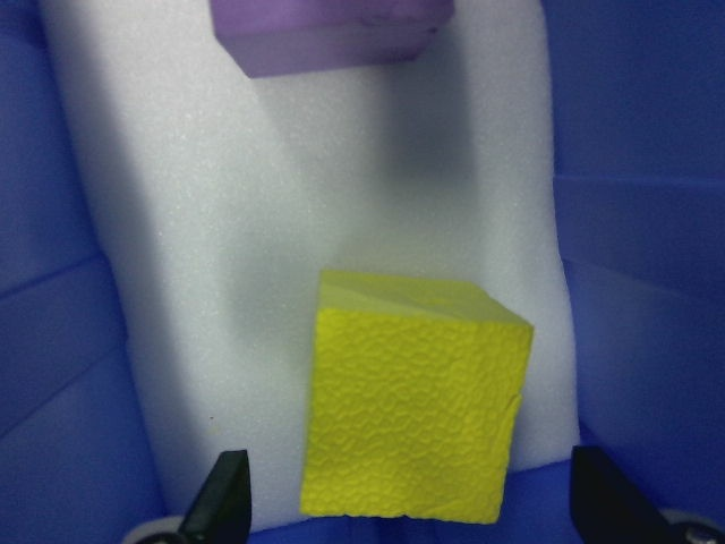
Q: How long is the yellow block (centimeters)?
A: It's 8.2 centimeters long.
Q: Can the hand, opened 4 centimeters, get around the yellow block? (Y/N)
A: N
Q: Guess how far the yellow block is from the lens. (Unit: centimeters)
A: 14.6 centimeters, roughly.
